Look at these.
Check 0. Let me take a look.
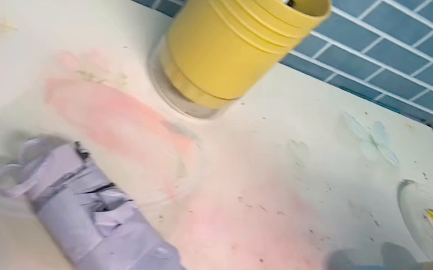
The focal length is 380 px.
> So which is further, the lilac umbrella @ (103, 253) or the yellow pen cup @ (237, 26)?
The yellow pen cup.
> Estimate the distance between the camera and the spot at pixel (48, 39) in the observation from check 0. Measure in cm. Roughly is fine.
About 37 cm.
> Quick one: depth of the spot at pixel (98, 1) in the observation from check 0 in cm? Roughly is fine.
About 44 cm.
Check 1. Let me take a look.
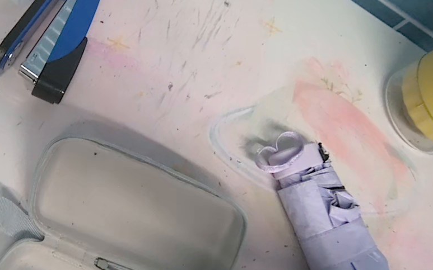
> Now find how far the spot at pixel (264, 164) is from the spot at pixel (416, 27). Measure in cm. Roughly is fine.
About 35 cm.
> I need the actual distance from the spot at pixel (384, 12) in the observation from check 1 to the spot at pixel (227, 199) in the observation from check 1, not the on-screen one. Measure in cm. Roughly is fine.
About 39 cm.
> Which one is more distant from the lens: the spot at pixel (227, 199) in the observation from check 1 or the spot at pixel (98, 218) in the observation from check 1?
The spot at pixel (227, 199) in the observation from check 1.
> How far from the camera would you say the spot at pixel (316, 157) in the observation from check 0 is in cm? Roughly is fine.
About 55 cm.
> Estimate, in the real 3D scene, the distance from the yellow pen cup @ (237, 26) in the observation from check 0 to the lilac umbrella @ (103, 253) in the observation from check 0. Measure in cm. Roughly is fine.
About 22 cm.
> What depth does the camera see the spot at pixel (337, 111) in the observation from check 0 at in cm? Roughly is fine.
About 66 cm.
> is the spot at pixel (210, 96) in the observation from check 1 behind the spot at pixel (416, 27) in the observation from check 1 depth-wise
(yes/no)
No.
